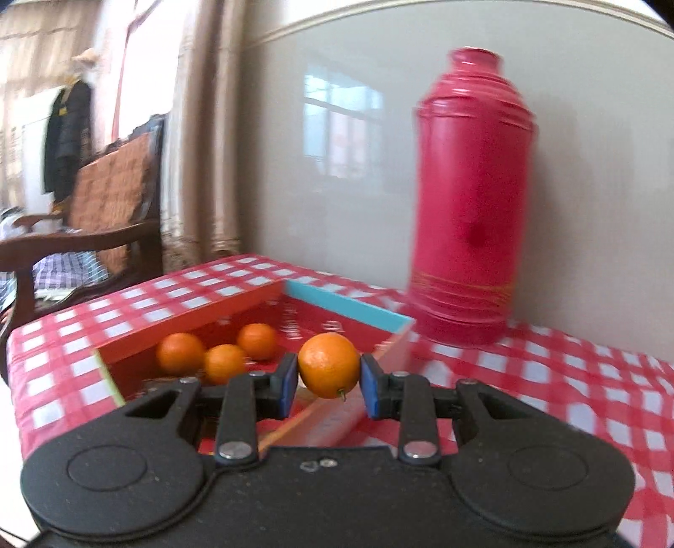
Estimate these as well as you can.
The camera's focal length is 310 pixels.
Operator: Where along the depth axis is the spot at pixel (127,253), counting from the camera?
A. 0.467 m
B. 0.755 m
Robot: B
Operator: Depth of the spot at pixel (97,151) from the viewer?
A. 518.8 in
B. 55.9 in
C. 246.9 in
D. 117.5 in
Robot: B
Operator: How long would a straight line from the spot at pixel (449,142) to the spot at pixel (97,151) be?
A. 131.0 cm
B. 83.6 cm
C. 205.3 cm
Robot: C
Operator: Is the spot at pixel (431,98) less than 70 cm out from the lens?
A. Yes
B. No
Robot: A
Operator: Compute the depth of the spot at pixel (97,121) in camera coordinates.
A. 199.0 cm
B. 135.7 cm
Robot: B
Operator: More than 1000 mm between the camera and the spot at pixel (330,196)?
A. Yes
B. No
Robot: B
